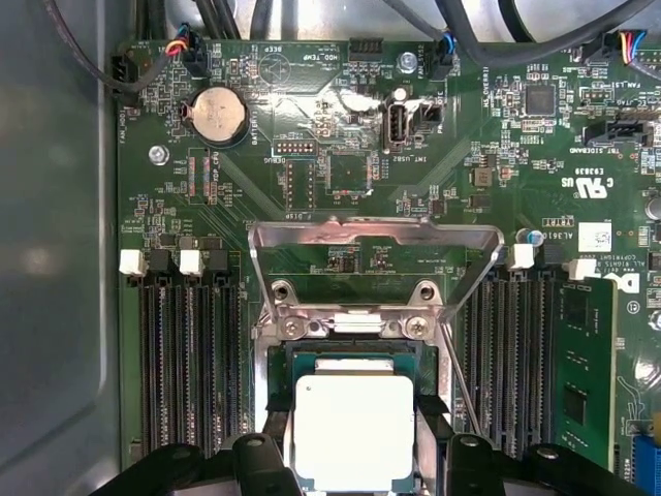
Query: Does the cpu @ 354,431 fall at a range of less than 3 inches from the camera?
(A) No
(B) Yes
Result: A
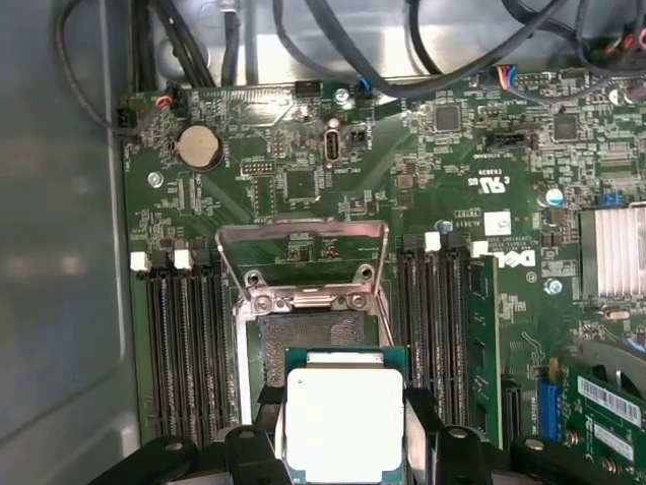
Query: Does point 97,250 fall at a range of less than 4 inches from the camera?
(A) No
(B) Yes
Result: A
